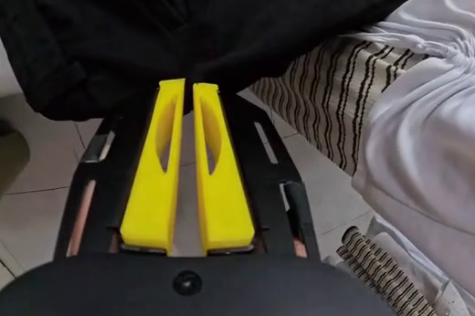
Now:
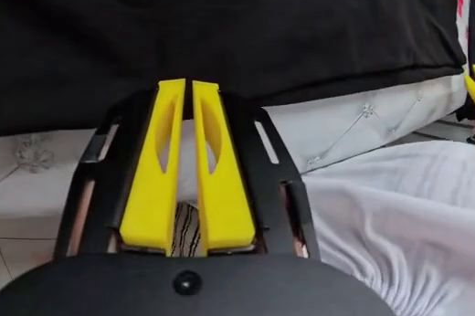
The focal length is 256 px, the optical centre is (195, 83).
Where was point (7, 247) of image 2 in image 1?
hidden
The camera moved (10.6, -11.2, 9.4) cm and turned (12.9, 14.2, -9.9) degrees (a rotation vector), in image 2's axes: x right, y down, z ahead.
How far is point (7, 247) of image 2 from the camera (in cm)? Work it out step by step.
Match in image 1: hidden, so can't triangulate
Depth ≈ 73.8 cm
